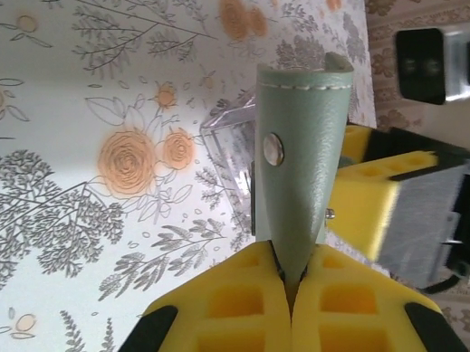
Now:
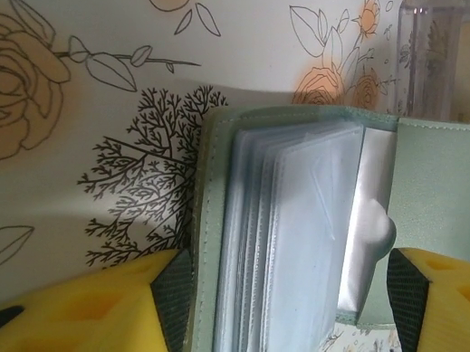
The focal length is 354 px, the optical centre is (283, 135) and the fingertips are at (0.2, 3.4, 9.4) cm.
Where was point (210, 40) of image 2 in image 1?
[21, 124]
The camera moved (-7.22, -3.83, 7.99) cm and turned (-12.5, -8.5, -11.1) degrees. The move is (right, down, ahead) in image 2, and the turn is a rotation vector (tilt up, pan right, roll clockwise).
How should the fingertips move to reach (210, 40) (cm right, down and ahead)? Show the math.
Match in image 1: (21, 124)
Lens distortion: small
With the camera's turn undone = (21, 124) rotated by (12.5, 8.5, 11.1) degrees = (99, 6)
Shift in x = 99 - 210 = -111 px
Pixels from centre = 99 - 283 = -184 px
Depth = (focal length * move right - pixels from centre * move ahead) / shift = (354 * (-7.22) - (-184) * 7.99) / (-111) = (-2555.88 - (-1470.16)) / (-111) = -1085.72 / (-111) = 9.8 cm
Right of the camera = (x - centre x) * depth / focal length = (210 - 283) * 9.8 / 354 = -2.0 cm
Down from the camera = (y - centre y) * depth / focal length = (40 - 135) * 9.8 / 354 = -2.6 cm
Offset = (right, down, depth) - fingertips = (-2.0, -2.6, 9.8) - (0.2, 3.4, 9.4) = (-2.2, -6.0, 0.4) cm
Between the fingers? no
